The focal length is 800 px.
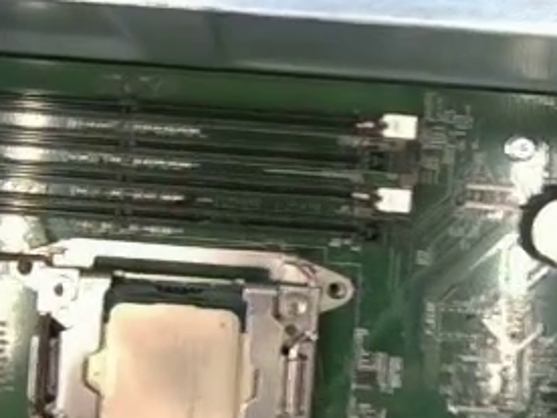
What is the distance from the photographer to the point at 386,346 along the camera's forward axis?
25.0 cm

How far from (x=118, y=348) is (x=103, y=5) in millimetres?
162

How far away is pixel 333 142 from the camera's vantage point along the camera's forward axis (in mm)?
242

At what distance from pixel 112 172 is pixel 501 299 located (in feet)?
0.411

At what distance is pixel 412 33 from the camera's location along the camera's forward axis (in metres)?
0.098

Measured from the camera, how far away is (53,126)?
24.0cm

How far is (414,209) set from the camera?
24.8 centimetres

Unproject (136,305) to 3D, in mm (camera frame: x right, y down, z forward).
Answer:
(-42, 29, 237)

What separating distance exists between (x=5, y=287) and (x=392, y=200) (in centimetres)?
12.0

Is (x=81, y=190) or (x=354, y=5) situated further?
(x=81, y=190)

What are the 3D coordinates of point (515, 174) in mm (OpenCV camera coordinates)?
(72, -11, 248)

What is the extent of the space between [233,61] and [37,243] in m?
0.082

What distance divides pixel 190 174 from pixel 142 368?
0.195 ft

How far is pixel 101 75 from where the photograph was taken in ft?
0.785

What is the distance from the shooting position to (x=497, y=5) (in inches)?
3.68

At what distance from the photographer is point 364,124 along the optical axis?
0.789 feet

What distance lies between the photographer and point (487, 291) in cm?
25.0

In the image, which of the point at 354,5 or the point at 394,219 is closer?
the point at 354,5

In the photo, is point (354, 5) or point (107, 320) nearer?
point (354, 5)

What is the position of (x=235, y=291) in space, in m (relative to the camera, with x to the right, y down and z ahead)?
(-0.013, 0.025, 0.242)

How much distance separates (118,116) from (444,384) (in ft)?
0.425
